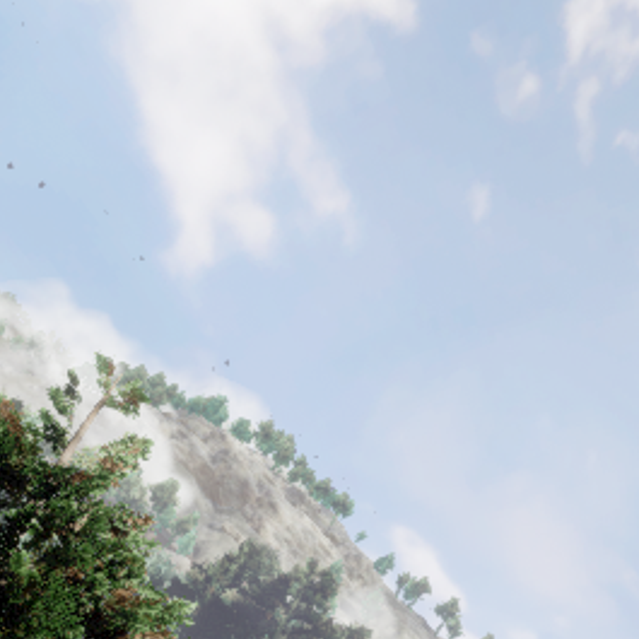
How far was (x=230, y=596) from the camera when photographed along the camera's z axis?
178ft

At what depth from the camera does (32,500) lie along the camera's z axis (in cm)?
822

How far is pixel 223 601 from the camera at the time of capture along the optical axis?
2130 inches

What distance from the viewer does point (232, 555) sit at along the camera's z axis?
5617 centimetres

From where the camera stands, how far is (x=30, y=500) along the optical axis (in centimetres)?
815
